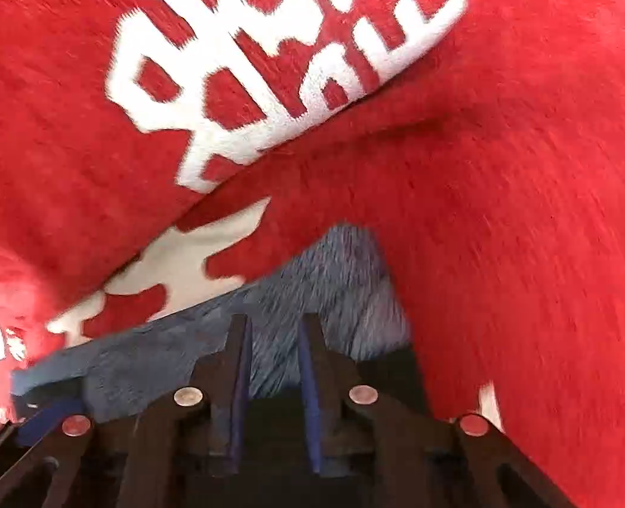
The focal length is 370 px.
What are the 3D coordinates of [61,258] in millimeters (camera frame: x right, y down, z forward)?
(-212, 7, 262)

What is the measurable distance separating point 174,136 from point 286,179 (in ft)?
0.285

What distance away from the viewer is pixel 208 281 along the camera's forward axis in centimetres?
26.1

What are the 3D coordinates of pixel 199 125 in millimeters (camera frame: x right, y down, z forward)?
(-62, -71, 189)

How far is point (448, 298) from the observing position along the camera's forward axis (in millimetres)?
195

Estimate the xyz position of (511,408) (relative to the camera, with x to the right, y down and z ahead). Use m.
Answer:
(0.108, 0.084, 0.165)

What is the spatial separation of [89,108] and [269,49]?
0.109 m

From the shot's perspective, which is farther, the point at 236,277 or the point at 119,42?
the point at 236,277

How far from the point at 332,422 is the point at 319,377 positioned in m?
0.016

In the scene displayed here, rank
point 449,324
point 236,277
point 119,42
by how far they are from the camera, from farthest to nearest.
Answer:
point 236,277 > point 449,324 > point 119,42

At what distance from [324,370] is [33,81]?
0.712 ft

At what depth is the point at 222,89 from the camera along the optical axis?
17.7 centimetres

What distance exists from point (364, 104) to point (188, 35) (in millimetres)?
113

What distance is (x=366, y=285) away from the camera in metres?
0.186

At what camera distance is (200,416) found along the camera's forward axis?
0.250ft

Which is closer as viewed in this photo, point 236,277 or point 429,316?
point 429,316

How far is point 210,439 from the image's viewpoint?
7.1cm

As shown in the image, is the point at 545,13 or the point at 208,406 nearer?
the point at 208,406

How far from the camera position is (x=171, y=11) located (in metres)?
0.141

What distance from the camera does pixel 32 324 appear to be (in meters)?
0.407

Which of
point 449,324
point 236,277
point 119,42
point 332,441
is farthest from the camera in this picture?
point 236,277

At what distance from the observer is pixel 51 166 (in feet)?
0.644
